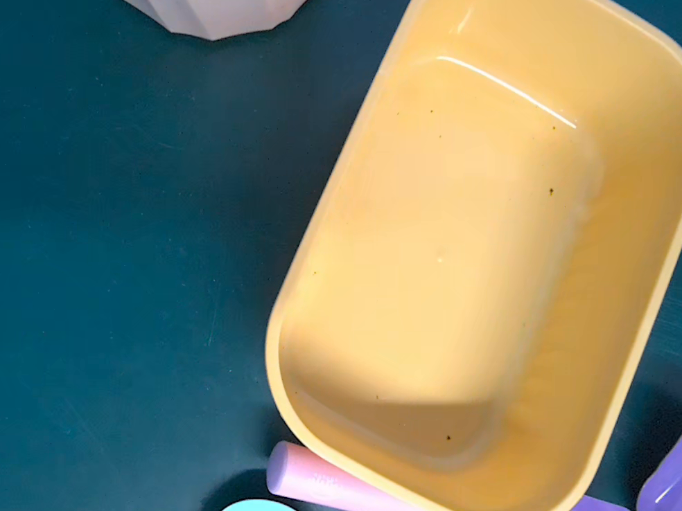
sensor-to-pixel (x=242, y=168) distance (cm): 26.4
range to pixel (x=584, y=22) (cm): 26.0
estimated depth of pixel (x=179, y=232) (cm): 25.2
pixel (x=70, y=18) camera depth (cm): 24.8
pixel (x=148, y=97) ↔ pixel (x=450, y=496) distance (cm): 25.5
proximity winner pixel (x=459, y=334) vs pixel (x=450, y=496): pixel (x=450, y=496)
